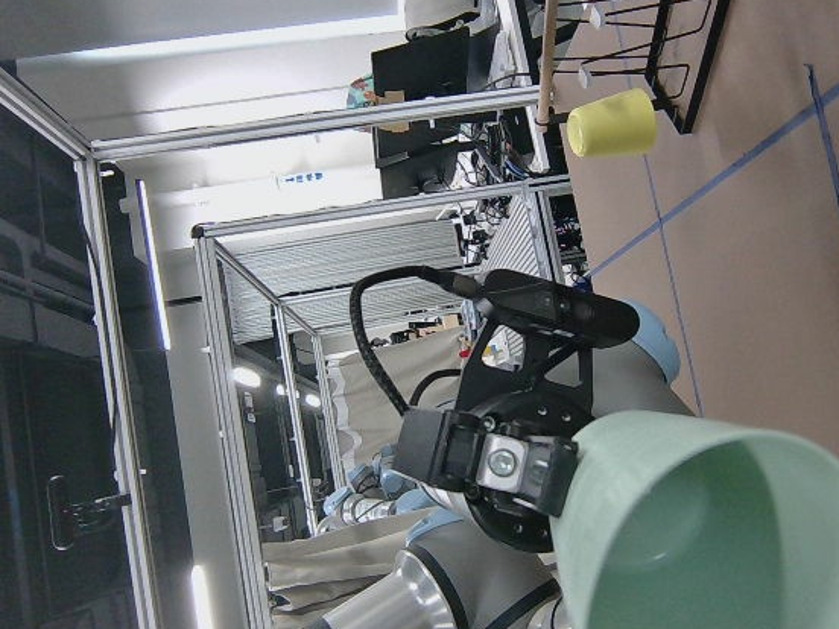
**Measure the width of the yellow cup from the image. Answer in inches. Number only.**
2.5

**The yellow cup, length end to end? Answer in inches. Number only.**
3.9

